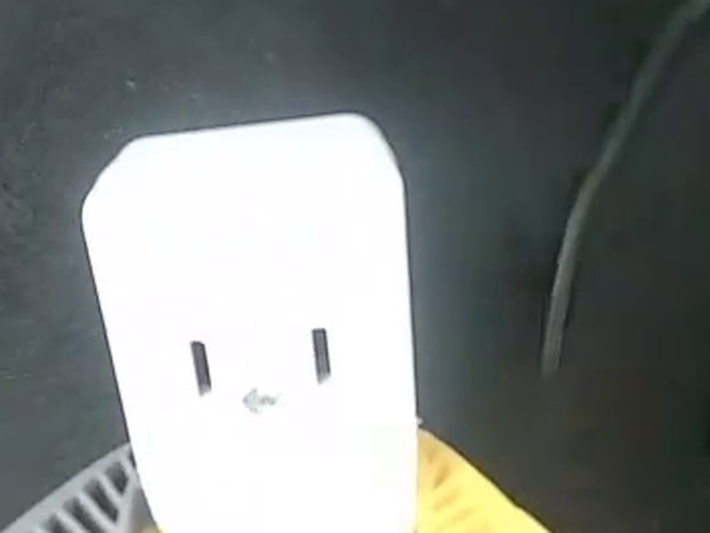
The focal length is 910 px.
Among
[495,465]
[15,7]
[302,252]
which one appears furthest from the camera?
[495,465]

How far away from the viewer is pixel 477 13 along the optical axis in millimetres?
181

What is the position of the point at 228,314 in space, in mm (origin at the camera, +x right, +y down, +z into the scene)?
(-14, 5, 101)

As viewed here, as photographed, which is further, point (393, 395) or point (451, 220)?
point (451, 220)

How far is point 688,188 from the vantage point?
19.6cm

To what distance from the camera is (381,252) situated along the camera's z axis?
100mm

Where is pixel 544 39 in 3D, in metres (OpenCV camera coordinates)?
(0.036, -0.043, 0.184)

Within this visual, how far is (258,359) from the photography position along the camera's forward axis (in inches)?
4.06

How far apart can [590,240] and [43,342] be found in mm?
119

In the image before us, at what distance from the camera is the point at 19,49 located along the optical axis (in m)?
0.175

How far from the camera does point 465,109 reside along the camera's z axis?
0.612 feet

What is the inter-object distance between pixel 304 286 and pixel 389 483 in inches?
1.10

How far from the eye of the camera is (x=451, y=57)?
0.183 meters

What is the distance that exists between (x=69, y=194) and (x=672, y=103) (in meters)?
0.122

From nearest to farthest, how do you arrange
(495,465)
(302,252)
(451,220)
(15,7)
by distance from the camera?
(302,252)
(15,7)
(451,220)
(495,465)

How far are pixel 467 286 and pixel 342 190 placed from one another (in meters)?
0.105

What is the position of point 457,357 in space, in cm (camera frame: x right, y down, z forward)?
(2.2, 2.0, 20.5)

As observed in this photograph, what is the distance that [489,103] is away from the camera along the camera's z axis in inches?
7.35

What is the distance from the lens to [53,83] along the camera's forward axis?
0.582 feet

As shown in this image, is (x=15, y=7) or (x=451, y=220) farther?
(x=451, y=220)

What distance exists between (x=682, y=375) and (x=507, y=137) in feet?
0.224

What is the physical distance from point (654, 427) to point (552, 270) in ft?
0.153

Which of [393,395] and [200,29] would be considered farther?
[200,29]
